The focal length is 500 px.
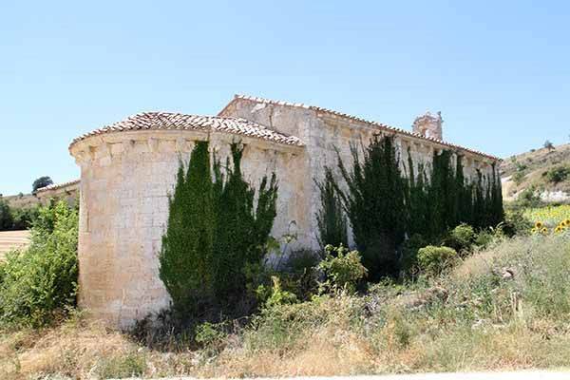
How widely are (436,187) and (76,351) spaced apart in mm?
13256

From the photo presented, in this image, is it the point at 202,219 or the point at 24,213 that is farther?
the point at 24,213

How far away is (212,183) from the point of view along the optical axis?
1192 centimetres

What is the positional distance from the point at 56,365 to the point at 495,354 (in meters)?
7.21

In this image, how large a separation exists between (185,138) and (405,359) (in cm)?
717

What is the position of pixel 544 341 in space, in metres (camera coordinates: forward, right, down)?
(6.72, 3.48, 2.03)

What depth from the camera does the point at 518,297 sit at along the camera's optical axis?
8391 millimetres

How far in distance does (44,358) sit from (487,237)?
12.3m

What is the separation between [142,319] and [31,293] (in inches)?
121

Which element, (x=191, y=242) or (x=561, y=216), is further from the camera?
(x=561, y=216)

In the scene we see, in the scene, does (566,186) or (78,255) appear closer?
(78,255)

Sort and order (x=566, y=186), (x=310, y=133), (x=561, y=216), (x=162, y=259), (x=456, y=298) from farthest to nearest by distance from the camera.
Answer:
(x=566, y=186), (x=561, y=216), (x=310, y=133), (x=162, y=259), (x=456, y=298)

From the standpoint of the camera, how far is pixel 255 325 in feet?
32.1

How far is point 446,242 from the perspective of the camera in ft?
50.2

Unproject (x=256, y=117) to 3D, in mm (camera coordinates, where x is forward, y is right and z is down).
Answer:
(15570, -871, -2258)

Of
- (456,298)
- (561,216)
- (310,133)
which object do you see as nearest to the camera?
(456,298)

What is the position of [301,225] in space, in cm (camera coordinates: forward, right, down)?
(1389, 46, 99)

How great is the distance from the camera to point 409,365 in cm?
673

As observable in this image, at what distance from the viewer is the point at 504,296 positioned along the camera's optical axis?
8.45 m

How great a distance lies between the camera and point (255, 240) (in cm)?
1237

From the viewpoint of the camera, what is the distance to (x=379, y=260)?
14.5 m

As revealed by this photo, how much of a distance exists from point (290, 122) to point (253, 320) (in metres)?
6.52

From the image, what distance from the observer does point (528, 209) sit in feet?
113
